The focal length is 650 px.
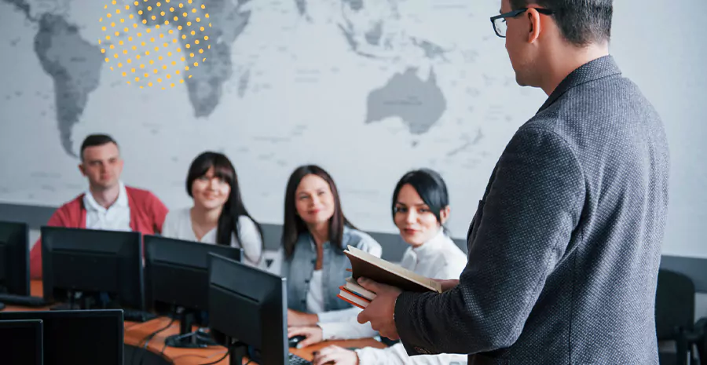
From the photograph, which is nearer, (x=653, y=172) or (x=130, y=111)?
(x=653, y=172)

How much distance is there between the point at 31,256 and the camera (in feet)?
10.9

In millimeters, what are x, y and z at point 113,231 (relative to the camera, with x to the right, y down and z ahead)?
(-967, 199, 2604)

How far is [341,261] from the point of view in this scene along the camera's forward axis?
2.87 m

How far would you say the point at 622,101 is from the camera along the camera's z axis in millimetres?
1009

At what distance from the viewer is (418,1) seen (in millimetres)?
3592

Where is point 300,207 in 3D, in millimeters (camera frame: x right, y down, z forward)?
(-237, 112, 2889)

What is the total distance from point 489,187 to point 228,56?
3.23 m

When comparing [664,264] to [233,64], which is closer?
[664,264]

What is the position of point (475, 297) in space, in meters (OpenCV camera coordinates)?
(0.18, 0.17, 0.97)

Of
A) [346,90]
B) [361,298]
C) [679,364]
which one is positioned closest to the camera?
[361,298]

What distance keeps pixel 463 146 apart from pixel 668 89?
1.06m

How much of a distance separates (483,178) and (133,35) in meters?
2.44

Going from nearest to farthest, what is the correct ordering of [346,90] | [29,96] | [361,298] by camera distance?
[361,298] < [346,90] < [29,96]

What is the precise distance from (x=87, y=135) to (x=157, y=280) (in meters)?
2.28

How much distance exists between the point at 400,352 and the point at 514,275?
1174 mm

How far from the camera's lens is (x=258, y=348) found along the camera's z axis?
1.99 m

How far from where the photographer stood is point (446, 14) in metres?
3.55

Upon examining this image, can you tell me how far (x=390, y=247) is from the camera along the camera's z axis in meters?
3.76

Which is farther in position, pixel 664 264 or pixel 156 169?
pixel 156 169

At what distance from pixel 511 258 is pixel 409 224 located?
66.5 inches

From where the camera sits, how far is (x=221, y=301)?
214 centimetres

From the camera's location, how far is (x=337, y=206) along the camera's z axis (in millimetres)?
2875
